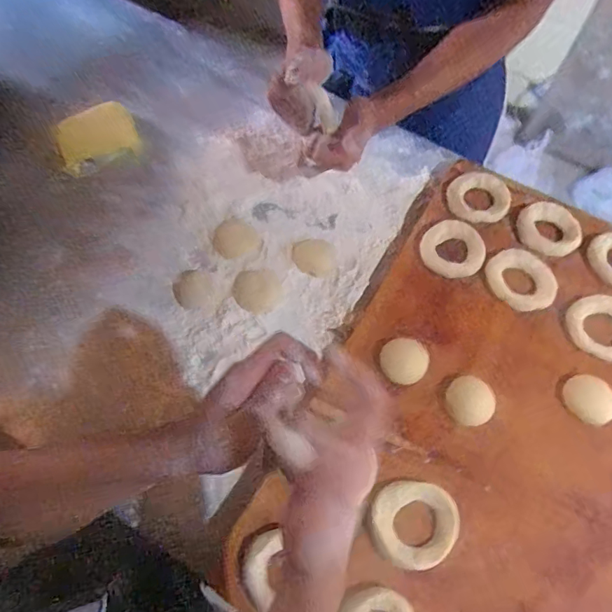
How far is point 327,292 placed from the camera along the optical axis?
2.088ft

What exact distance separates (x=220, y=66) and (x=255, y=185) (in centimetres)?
26.5

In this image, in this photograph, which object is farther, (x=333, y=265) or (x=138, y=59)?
(x=138, y=59)

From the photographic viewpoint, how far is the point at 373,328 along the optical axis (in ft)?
1.953

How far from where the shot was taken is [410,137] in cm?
73.2

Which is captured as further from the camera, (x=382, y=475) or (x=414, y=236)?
(x=414, y=236)

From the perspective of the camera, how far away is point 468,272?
0.608 meters

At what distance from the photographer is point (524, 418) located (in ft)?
1.761

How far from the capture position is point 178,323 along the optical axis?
609mm

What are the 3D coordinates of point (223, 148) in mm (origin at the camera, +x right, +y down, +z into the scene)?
(-123, -236, 728)

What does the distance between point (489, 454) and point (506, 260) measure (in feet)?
0.786

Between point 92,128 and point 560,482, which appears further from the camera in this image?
point 92,128

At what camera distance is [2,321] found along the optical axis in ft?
1.995

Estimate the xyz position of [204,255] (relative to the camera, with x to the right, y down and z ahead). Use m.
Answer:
(-0.134, -0.067, 0.640)

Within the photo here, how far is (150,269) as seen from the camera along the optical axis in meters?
0.632

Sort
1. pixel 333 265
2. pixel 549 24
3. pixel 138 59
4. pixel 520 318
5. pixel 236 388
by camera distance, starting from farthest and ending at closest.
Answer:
pixel 549 24
pixel 138 59
pixel 333 265
pixel 520 318
pixel 236 388

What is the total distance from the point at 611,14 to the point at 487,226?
136.2cm

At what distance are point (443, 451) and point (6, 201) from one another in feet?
2.065

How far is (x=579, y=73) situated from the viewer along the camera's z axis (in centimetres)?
162.0

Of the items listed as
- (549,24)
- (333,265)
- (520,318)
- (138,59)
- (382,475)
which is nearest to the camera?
(382,475)

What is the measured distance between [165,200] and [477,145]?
568 mm

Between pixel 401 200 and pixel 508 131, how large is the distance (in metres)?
1.589

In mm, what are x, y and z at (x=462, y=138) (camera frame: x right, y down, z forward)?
(274, -294, 857)
